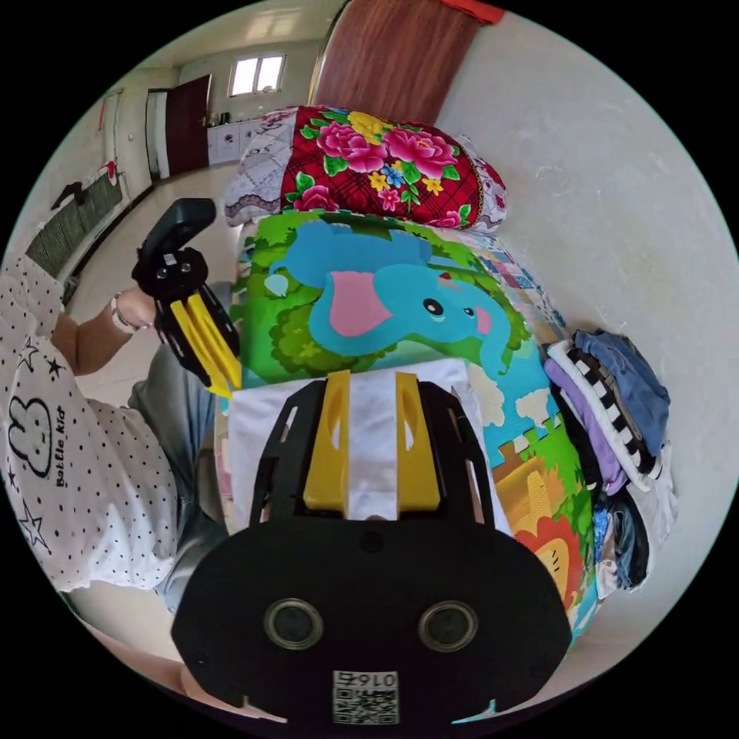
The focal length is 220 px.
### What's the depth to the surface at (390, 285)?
43.9 centimeters

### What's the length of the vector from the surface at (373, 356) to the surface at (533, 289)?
77.9 centimeters

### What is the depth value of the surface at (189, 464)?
39.2 centimeters

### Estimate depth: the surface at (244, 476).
21.7 centimeters

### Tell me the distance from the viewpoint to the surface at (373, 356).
34.6 centimeters

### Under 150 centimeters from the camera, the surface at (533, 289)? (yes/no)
yes

